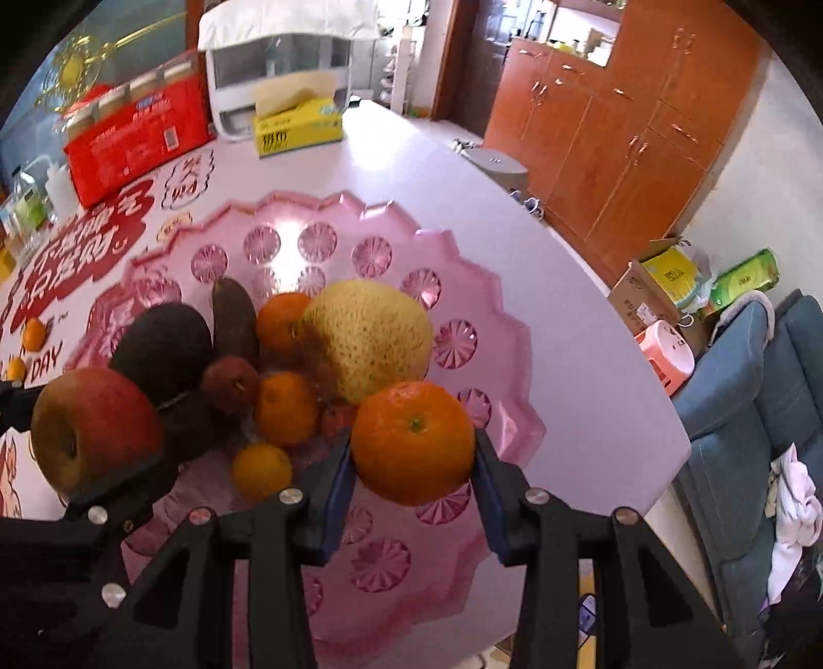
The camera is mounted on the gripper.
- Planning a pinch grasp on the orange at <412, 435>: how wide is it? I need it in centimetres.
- Around 4.0 cm across.
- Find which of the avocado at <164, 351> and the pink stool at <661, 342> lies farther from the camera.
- The pink stool is the farther one.
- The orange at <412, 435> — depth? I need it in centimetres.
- About 9.3 cm from the camera.
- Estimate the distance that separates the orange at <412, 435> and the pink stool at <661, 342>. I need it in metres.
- That's roughly 1.221 m.
